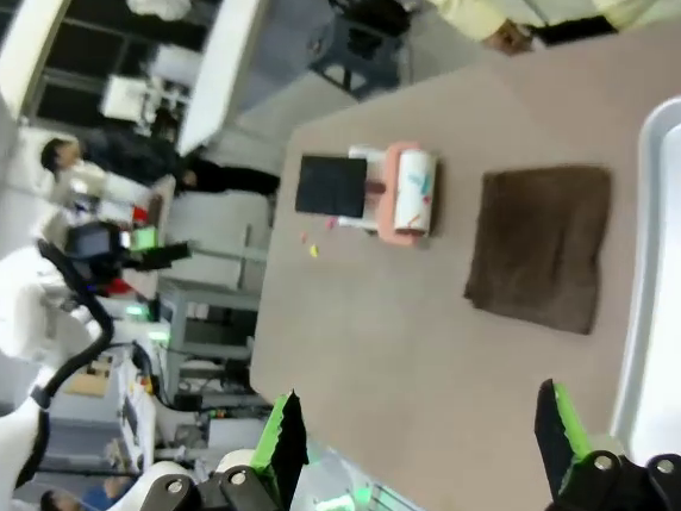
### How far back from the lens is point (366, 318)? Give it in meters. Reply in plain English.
0.63 meters, roughly.

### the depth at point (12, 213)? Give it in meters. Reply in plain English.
Looks like 4.19 meters.

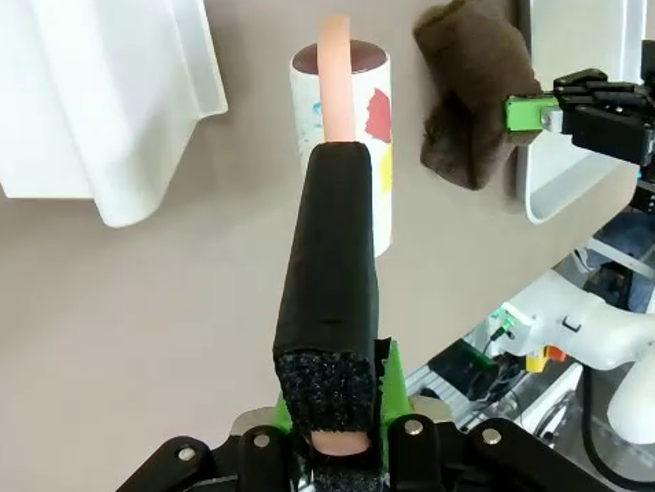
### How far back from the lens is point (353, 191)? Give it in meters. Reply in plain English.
0.14 meters, roughly.

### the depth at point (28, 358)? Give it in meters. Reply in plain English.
Looks like 0.28 meters.

